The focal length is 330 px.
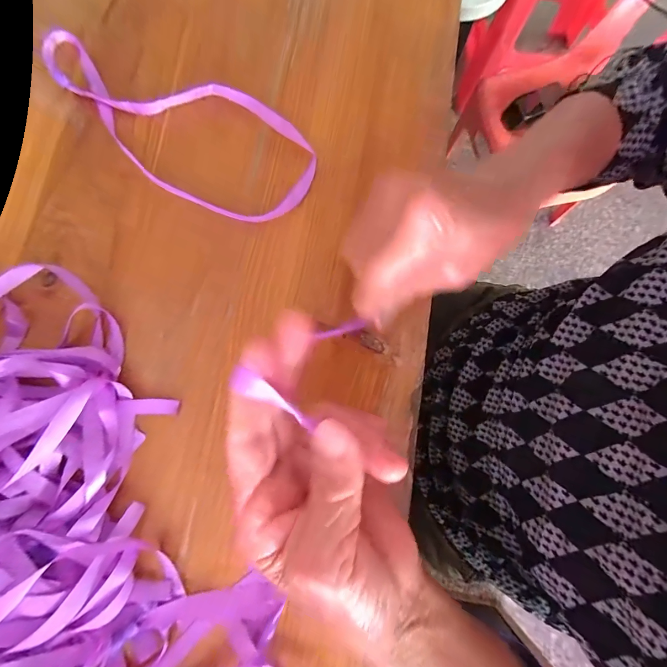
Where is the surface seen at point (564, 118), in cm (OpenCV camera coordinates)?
(16.6, -15.5, 24.0)

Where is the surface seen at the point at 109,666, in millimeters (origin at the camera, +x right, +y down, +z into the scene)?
(-127, 189, 190)

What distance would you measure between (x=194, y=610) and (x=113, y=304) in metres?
0.202

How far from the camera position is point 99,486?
198mm

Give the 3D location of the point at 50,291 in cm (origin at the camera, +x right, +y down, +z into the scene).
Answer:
(-20.4, -3.0, 24.0)

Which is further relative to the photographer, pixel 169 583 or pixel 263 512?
pixel 169 583

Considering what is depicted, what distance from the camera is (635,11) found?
68.0cm

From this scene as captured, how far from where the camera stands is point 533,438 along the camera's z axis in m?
0.229

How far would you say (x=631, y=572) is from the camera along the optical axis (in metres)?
0.163

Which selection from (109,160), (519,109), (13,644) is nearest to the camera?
(13,644)

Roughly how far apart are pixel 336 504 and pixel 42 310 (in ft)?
0.807

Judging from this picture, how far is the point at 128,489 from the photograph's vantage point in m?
0.212

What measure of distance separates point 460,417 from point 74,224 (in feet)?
1.137

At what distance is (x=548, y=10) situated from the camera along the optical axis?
1026mm

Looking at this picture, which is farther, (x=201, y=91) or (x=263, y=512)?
(x=201, y=91)

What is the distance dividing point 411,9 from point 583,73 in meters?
0.767

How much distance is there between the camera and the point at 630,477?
6.94 inches

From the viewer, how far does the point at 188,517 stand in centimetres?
21.0

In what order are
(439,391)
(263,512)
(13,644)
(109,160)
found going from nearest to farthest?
(263,512), (13,644), (109,160), (439,391)

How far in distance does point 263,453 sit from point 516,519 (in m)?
0.196

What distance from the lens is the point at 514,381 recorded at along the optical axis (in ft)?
0.844

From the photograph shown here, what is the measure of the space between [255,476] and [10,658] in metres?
0.173
